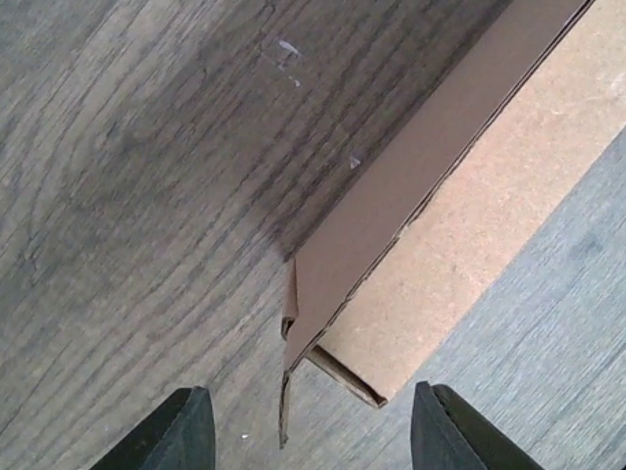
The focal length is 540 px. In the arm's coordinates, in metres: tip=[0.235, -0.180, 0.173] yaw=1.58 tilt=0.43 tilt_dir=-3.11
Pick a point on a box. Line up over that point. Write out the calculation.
Box: pixel (432, 224)
Going straight down, the gripper lands at: (315, 365)
Error right in the picture: about 0.028 m
Error up in the picture: about 0.035 m
Picture right, in the arm's axes = (cos(yaw), sin(yaw)) = (cos(1.58), sin(1.58)) = (-0.009, 1.000)
Picture up, in the arm's axes = (-sin(yaw), cos(yaw)) = (-1.000, -0.009)
Move = error right * picture right + error up * picture up = 0.028 * (-0.009, 1.000) + 0.035 * (-1.000, -0.009) = (-0.035, 0.028) m
Target = tip + move = (0.235, -0.180) + (-0.035, 0.028) = (0.200, -0.152) m
Length of the move = sqrt((-0.035)^2 + 0.028^2) = 0.045 m
Already lined up (within 0.02 m)? 0.045 >= 0.02, so no
